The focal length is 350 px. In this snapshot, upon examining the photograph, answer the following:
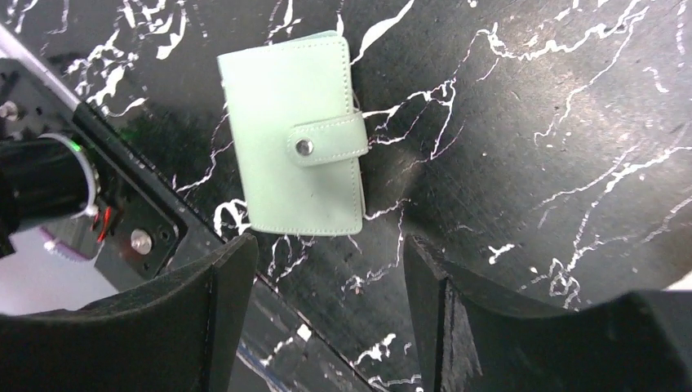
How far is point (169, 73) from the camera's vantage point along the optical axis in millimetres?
228

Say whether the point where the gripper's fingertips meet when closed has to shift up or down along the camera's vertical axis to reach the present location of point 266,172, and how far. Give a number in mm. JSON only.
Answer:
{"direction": "up", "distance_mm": 33}

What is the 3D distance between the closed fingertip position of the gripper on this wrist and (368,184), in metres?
0.07

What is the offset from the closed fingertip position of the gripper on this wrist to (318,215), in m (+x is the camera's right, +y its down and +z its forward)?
(-0.008, -0.009, 0.052)

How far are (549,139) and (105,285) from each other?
366 millimetres

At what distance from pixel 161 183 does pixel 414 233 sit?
18.7 cm

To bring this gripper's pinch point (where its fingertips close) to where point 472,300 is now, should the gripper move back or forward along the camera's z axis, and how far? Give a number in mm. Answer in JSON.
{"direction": "back", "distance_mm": 74}

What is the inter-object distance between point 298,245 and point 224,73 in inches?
4.45

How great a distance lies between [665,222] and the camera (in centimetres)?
16.1

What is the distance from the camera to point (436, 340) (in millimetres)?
95

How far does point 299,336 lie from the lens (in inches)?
10.20

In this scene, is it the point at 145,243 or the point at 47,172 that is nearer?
the point at 47,172

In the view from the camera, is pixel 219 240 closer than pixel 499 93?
No

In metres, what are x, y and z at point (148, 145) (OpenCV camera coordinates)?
(-0.142, -0.039, 0.252)

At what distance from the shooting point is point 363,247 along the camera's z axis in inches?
8.56

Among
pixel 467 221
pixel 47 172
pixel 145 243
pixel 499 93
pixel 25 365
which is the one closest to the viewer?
pixel 25 365

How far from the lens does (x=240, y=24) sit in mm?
203

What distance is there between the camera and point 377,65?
0.18 m

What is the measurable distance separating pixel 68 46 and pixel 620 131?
1.129 ft

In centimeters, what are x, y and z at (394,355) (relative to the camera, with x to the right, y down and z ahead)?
(3.2, 10.3, 23.3)

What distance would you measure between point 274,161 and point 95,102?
162 mm

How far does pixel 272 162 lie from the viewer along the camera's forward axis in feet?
0.66

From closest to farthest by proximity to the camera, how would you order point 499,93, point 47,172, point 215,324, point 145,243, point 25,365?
1. point 25,365
2. point 215,324
3. point 499,93
4. point 47,172
5. point 145,243

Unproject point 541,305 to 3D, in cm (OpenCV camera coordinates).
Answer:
(4.1, 2.2, 7.3)

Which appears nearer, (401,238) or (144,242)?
(401,238)

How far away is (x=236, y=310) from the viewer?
0.12m

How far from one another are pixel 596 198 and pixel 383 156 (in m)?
0.11
